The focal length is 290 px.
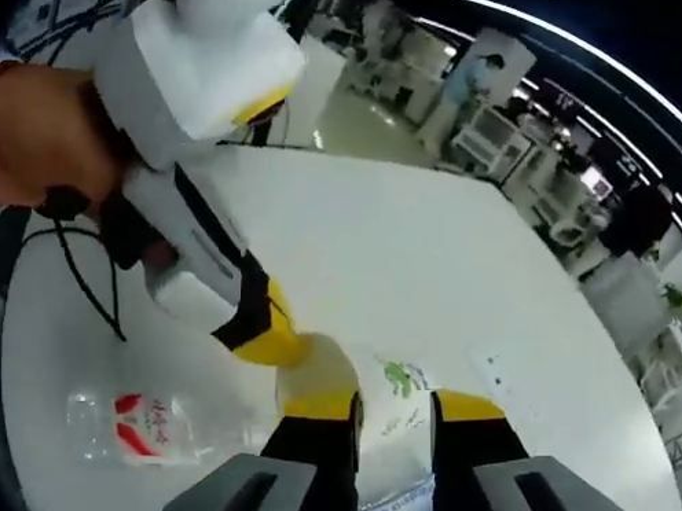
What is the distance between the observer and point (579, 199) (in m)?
1.856

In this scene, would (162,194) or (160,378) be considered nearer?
(162,194)

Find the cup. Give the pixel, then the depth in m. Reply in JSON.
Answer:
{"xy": [396, 386], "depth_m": 0.137}

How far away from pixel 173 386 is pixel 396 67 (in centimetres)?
495.8

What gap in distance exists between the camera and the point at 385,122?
11.242 ft

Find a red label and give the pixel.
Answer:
[140,422]

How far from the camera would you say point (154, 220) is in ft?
0.262

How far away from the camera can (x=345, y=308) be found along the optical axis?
1.098 ft

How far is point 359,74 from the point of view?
13.448 feet

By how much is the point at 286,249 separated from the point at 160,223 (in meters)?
0.281

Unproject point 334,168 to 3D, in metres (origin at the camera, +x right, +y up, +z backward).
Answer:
(-0.015, 0.167, -0.544)

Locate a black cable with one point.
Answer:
[85,290]

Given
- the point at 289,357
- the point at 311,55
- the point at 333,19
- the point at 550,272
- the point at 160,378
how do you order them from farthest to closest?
the point at 333,19
the point at 311,55
the point at 550,272
the point at 160,378
the point at 289,357

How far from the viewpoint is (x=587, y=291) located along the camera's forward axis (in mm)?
1035

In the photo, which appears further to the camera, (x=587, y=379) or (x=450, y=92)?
(x=450, y=92)

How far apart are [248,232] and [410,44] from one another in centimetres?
505.9

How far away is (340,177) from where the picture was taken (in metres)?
0.526

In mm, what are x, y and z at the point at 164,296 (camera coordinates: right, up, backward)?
(-63, -14, -88)

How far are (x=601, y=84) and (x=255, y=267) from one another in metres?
5.549

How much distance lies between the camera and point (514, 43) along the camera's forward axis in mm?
3137
